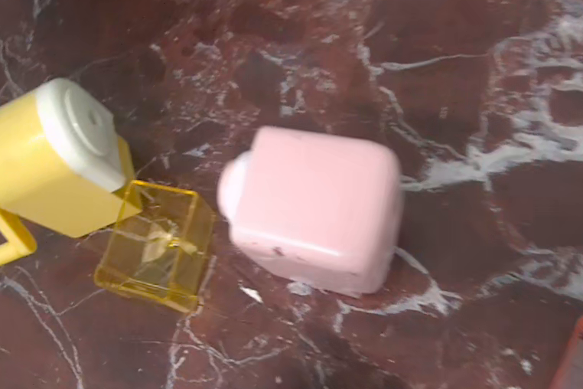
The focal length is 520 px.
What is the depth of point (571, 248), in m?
0.260
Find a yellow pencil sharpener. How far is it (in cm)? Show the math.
Pixel: (153, 266)
Edges: (143, 298), (173, 188)
Apparent size = √((173 - 143)² + (298 - 188)²) = 114 px
Physical size ≈ 6.5 cm
Depth = focal length × physical size / apparent size = 520 × 6.5 / 114 = 29.6 cm
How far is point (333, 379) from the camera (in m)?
0.273
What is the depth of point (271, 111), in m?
0.317
